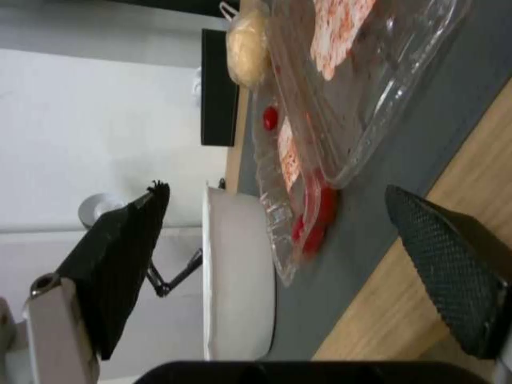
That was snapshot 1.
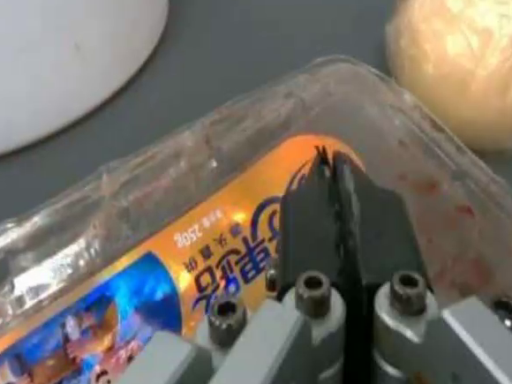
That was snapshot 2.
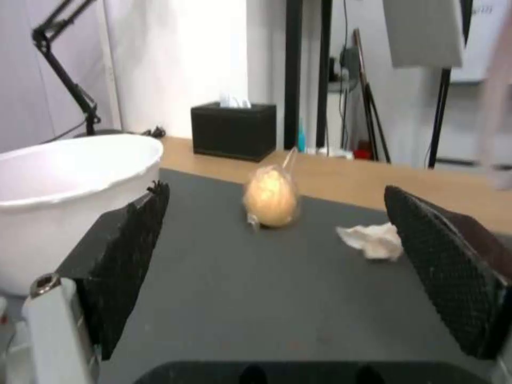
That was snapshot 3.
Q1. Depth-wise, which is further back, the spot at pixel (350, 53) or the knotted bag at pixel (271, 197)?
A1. the spot at pixel (350, 53)

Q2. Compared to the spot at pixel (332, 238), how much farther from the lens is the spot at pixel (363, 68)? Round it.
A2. 211 cm more distance.

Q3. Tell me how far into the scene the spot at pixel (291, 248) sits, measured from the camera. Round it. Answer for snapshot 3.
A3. Roughly 35 cm from the viewpoint.

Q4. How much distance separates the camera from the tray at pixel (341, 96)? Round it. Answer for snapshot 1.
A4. Close to 20 cm.

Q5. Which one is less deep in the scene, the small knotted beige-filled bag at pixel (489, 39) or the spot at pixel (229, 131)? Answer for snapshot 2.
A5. The small knotted beige-filled bag at pixel (489, 39) is the nearer one.

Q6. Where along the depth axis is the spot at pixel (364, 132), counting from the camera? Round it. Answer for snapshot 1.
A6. Roughly 18 cm.

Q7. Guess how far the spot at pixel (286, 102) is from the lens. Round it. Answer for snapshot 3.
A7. That's 86 cm.

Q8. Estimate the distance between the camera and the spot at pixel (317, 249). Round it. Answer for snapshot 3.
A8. 35 cm or so.

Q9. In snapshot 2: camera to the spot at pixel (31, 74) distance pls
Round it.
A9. Its depth is about 20 cm.

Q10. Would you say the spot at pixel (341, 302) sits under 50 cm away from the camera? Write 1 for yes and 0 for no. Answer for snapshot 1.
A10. 1

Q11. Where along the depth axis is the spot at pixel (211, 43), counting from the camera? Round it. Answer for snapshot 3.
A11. Around 76 cm.

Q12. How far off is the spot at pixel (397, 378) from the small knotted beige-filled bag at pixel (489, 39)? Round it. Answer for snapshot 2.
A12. Looks like 12 cm.

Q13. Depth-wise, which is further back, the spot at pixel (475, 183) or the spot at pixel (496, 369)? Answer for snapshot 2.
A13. The spot at pixel (475, 183), by depth.

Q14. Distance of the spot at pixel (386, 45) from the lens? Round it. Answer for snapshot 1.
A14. About 16 cm.

